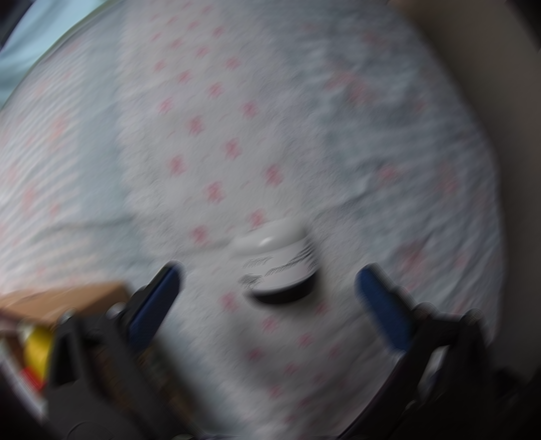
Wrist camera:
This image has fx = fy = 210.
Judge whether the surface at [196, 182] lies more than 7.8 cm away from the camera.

Yep.

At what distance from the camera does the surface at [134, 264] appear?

~15 cm.

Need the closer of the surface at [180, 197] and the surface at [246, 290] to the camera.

The surface at [246, 290].

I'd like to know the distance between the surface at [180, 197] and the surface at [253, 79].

~13 cm.

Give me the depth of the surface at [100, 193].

~15 cm.

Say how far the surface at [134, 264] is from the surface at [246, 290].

~11 cm.

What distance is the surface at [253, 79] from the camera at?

~17 cm.

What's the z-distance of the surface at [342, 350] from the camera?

~16 cm.

